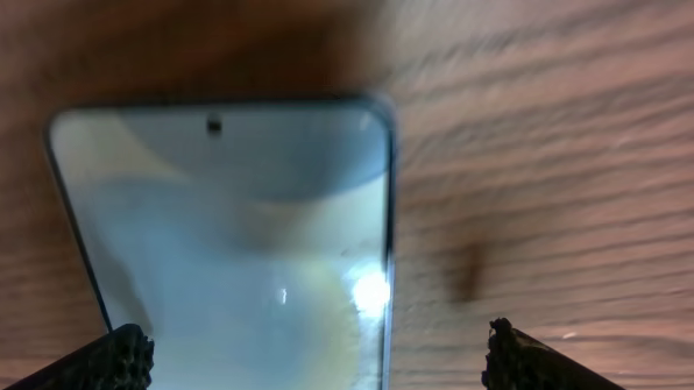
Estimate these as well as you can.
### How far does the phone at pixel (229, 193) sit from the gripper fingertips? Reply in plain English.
Roughly 4 cm.

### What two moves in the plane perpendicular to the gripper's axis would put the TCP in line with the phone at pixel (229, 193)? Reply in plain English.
Go 2 cm left and 4 cm up.

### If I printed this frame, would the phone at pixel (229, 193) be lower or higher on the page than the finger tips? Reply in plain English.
In the frame, the phone at pixel (229, 193) appears higher than the finger tips.

